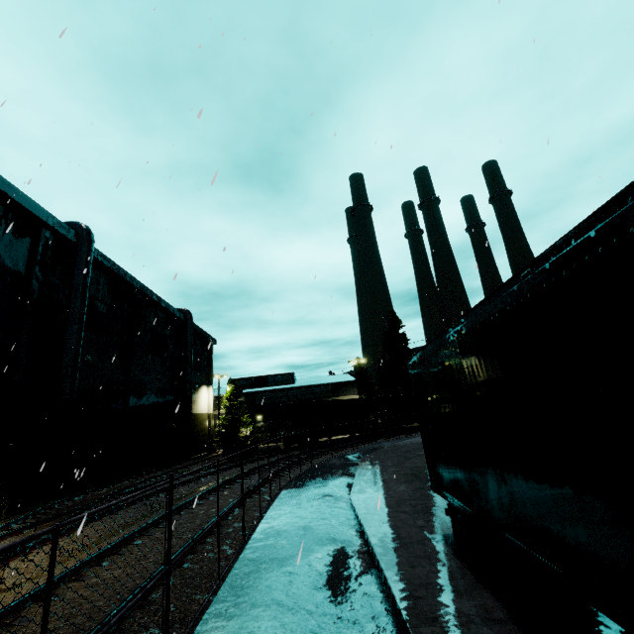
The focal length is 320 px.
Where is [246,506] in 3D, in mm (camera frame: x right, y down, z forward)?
(-2405, 6443, 10766)

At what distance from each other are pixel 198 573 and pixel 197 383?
3788cm

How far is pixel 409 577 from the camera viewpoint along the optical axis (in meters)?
5.13

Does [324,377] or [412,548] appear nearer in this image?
[412,548]

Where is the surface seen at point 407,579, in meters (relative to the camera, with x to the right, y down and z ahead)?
(1.45, 4.20, 5.08)

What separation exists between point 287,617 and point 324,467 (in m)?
14.5

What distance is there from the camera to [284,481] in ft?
49.3

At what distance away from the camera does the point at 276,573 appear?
20.1 ft

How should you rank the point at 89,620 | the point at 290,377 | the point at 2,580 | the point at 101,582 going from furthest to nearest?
the point at 290,377 → the point at 2,580 → the point at 101,582 → the point at 89,620

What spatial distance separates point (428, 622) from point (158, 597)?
4.33 m

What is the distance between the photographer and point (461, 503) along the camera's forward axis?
17.3 ft

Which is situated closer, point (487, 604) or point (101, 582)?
point (487, 604)

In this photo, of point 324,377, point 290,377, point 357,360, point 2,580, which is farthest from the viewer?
point 324,377

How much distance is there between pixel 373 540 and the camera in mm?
6770

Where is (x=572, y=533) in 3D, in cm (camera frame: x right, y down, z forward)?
(224, 190, 278)

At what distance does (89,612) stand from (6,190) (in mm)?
19505

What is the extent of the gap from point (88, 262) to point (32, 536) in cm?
2216

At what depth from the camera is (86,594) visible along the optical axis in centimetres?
574

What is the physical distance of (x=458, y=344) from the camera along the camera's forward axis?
4684 millimetres

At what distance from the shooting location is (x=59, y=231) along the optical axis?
1914 cm

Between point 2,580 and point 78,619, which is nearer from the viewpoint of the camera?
point 78,619

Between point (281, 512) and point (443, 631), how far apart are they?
289 inches

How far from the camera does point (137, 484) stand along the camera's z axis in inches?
699
